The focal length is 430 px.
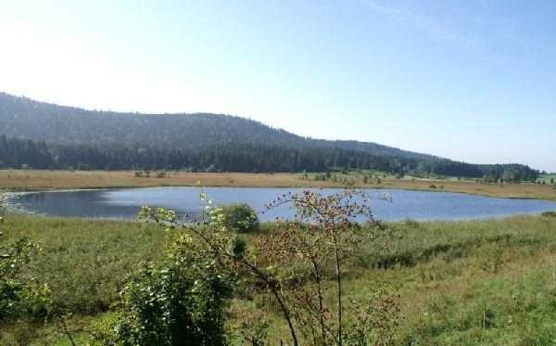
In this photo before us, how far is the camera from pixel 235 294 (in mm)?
19281

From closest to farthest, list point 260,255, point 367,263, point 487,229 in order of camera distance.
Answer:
point 260,255 < point 367,263 < point 487,229

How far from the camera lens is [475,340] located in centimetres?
1045

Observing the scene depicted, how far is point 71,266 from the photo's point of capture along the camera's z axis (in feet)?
72.4

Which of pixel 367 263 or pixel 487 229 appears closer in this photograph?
pixel 367 263

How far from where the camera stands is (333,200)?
24.2 feet

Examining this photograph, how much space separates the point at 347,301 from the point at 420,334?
679 centimetres

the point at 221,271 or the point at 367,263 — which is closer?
the point at 221,271

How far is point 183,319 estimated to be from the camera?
590 cm

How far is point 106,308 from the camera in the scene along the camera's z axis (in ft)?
59.0

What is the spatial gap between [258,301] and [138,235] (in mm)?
16230

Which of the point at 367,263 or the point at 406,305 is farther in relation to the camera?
the point at 367,263

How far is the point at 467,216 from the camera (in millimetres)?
63719

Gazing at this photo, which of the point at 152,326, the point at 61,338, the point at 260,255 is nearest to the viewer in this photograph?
the point at 152,326

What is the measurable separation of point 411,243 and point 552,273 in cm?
1475

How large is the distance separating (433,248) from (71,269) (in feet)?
71.3

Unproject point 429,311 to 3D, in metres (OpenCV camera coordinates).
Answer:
(4.68, 4.27, 13.39)

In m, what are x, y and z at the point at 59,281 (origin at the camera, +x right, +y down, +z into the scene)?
(-9.74, 4.84, 19.33)

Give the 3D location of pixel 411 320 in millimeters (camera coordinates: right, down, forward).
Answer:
(3829, 4213, 12383)

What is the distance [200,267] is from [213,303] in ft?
1.77

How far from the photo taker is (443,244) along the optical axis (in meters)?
29.3

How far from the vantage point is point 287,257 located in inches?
285

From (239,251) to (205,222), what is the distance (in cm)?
1786
